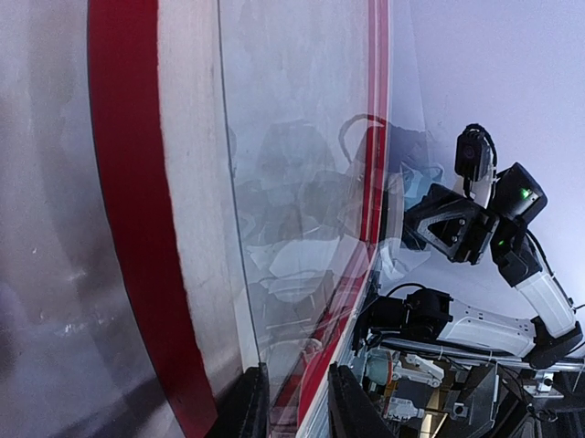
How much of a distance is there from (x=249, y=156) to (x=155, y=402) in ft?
0.289

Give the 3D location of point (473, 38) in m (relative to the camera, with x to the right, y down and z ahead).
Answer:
(0.375, -0.377, 0.525)

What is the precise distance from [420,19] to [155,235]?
71.9 centimetres

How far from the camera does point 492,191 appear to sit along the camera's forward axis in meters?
0.327

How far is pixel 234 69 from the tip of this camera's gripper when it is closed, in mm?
101

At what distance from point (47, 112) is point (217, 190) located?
0.122 ft

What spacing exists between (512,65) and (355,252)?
0.548 meters

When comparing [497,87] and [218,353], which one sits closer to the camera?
[218,353]

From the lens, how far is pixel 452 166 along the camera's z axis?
2.092 feet

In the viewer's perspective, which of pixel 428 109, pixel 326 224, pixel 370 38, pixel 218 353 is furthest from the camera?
pixel 428 109

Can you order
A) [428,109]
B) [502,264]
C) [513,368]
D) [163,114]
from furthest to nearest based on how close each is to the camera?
[513,368] > [428,109] > [502,264] > [163,114]

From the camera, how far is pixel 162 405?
0.271 ft

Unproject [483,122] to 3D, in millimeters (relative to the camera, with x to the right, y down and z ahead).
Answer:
(399, -204, 578)

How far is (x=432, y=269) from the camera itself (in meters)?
0.747

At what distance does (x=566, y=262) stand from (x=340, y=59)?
29.82 inches

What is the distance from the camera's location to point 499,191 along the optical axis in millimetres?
351

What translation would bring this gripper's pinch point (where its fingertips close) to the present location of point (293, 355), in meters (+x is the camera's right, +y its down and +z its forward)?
(-0.001, 0.038, 0.105)

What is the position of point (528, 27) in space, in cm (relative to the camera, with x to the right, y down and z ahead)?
(49.2, -40.2, 46.2)

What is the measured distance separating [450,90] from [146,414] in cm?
71.1

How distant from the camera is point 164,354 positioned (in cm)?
7.2

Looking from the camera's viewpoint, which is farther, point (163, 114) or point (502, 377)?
point (502, 377)

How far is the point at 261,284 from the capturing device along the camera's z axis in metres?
0.139

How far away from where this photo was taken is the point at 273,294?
154mm

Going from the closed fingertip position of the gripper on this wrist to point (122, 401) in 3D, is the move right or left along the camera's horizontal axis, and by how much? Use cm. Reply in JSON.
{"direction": "left", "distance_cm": 4.6}

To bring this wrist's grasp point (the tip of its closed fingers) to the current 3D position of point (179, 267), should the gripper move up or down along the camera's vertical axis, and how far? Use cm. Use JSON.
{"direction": "up", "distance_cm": 4.2}

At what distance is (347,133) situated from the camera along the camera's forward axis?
0.822 feet

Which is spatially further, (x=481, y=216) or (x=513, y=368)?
(x=513, y=368)
